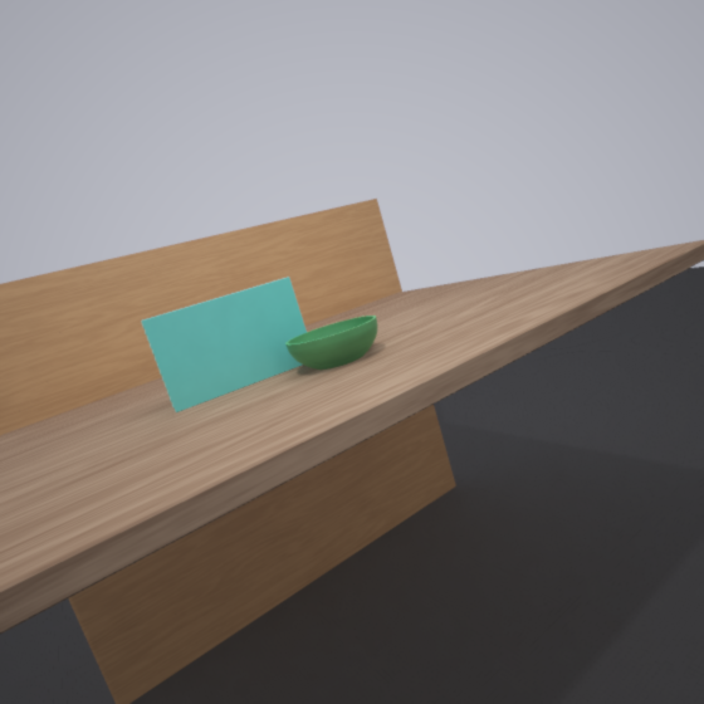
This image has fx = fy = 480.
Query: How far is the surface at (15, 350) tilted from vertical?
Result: 0°
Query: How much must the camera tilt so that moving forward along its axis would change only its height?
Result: 80°
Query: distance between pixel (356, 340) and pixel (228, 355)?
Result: 220 millimeters
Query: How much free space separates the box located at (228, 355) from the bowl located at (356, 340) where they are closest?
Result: 12 millimeters
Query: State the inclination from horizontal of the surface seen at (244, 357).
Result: 90°
